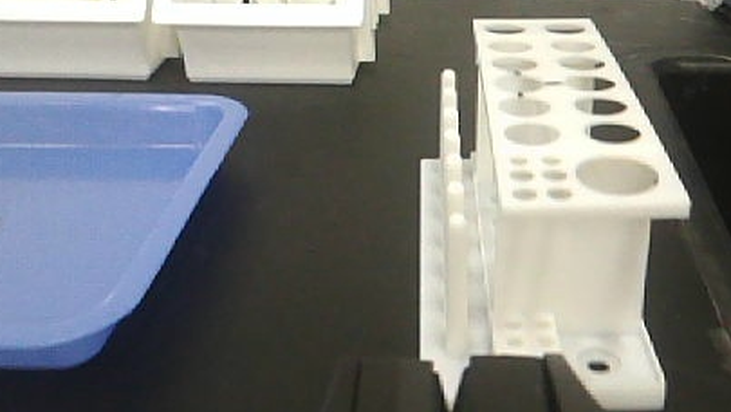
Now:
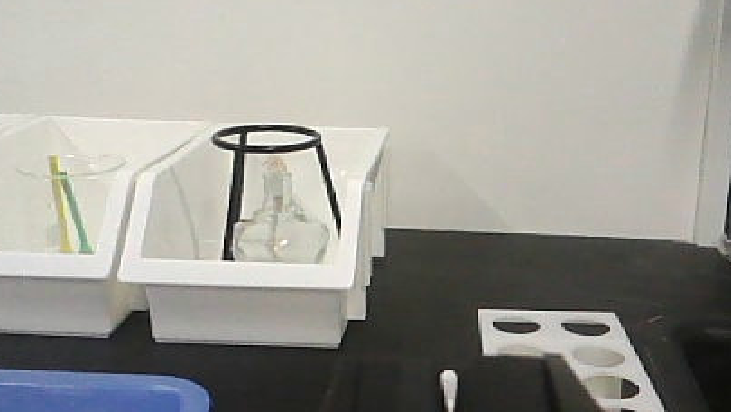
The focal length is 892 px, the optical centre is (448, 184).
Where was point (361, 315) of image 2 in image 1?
[371, 57]
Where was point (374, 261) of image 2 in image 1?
[380, 16]
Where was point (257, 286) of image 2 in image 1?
[277, 25]
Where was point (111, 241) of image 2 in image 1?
out of view
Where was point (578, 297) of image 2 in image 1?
hidden
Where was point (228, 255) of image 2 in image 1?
[248, 2]
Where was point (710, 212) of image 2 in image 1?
out of view
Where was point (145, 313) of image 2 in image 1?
[178, 58]
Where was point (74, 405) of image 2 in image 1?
[131, 118]
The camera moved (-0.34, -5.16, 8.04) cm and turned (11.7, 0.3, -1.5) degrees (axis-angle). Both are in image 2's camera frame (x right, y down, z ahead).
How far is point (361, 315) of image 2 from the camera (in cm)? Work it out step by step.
In image 1: (371, 57)
Lens distortion: small
Without the rotation = (371, 57) rotated by (-11.7, -0.3, 1.5) degrees = (368, 238)
Shift in y = 238 − 315 = -77 px
Pixels from centre = 238 − 184 = 54 px
Depth = (focal length × move down − pixels from centre × move ahead) / shift = (892 × (-5.16) − 54 × 8.04) / (-77) = (-4602.72 − 434.16) / (-77) = -5036.88 / (-77) = 65.4 cm
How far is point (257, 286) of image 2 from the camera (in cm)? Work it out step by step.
In image 1: (277, 25)
Lens distortion: small
Without the rotation = (277, 25) rotated by (-11.7, -0.3, 1.5) degrees = (277, 204)
Shift in y = 204 − 286 = -82 px
Pixels from centre = 204 − 184 = 20 px
Depth = (focal length × move down − pixels from centre × move ahead) / shift = (892 × (-5.16) − 20 × 8.04) / (-82) = (-4602.72 − 160.8) / (-82) = -4763.52 / (-82) = 58.1 cm
